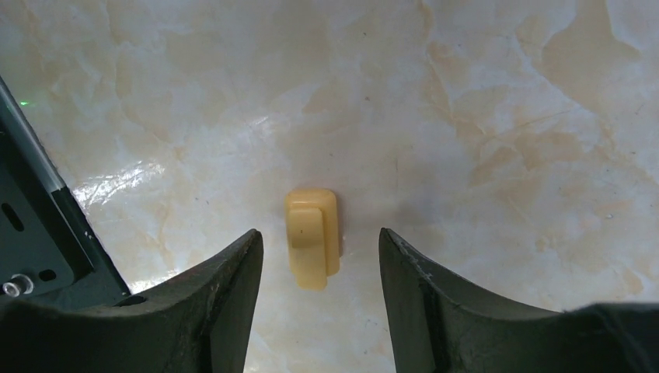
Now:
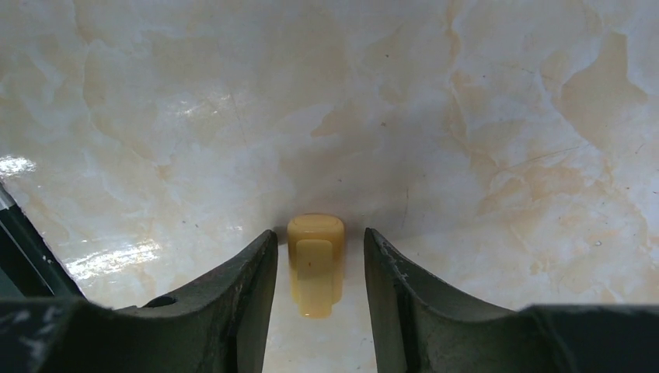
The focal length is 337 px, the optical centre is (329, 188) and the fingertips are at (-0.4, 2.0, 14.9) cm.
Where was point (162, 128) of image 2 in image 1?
[176, 113]
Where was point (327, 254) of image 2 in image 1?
[318, 221]
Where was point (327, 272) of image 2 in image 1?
[319, 239]
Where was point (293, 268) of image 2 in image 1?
[288, 238]
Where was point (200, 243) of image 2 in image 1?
[211, 219]
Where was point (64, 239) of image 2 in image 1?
[101, 217]
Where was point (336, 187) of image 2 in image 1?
[328, 162]
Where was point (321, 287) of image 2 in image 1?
[314, 256]
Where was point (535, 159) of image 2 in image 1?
[524, 126]
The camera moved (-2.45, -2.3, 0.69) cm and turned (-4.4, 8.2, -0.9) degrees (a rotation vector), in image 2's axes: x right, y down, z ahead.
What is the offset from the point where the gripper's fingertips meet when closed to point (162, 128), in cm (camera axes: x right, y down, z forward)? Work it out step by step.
Match in image 1: (176, 113)
Lens distortion: small
With the camera's turn undone = (176, 113) rotated by (4.4, -8.2, 0.9) degrees = (111, 75)
Parallax in y = 75 - 128 = -53 px
Pixels from centre = 75 - 188 = -113 px
Depth = (focal length * move down - pixels from centre * move ahead) / parallax = (337 * (-2.3) - (-113) * 0.69) / (-53) = (-775.1 - (-77.97)) / (-53) = -697.13 / (-53) = 13.2 cm
Right of the camera = (x - centre x) * depth / focal length = (162 - 329) * 13.2 / 337 = -6.5 cm
Down from the camera = (y - centre y) * depth / focal length = (128 - 188) * 13.2 / 337 = -2.4 cm
Offset = (right, down, depth) - fingertips = (-6.5, -2.4, 13.2) - (-0.4, 2.0, 14.9) = (-6.1, -4.4, -1.7) cm
Between the fingers? no
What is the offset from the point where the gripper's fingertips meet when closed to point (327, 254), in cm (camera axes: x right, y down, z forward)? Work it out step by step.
Match in image 1: (318, 221)
Lens distortion: small
With the camera's turn undone = (318, 221) rotated by (4.4, -8.2, 0.9) degrees = (269, 195)
Parallax in y = 195 - 254 = -59 px
Pixels from centre = 195 - 188 = 7 px
Depth = (focal length * move down - pixels from centre * move ahead) / parallax = (337 * (-2.3) - 7 * 0.69) / (-59) = (-775.1 - 4.83) / (-59) = -779.93 / (-59) = 13.2 cm
Right of the camera = (x - centre x) * depth / focal length = (327 - 329) * 13.2 / 337 = -0.1 cm
Down from the camera = (y - centre y) * depth / focal length = (254 - 188) * 13.2 / 337 = 2.6 cm
Offset = (right, down, depth) - fingertips = (-0.1, 2.6, 13.2) - (-0.4, 2.0, 14.9) = (0.3, 0.6, -1.7) cm
Between the fingers? yes
